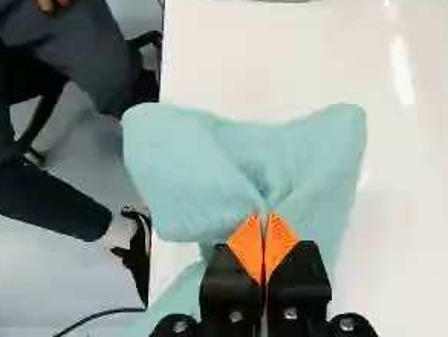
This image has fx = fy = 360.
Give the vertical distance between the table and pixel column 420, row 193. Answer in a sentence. Its height is 0.0 in.
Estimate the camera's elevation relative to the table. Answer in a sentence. It's 15.1 in up.
